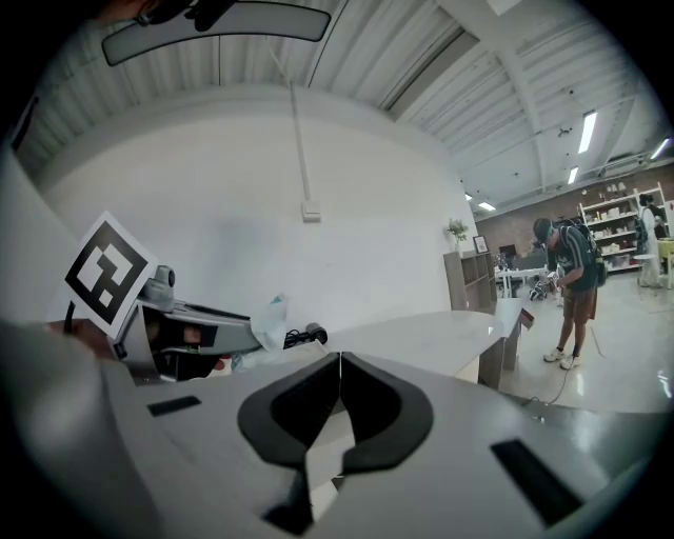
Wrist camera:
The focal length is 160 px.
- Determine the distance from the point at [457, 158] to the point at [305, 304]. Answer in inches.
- ~123.2 in
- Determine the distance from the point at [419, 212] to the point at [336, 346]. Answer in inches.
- ~42.2 in
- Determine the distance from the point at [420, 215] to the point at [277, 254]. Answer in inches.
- ~40.1 in
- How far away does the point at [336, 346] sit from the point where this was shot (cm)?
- ~54.8 cm
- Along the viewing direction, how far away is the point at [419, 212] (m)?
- ~1.062 m
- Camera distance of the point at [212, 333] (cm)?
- ~10.7 cm
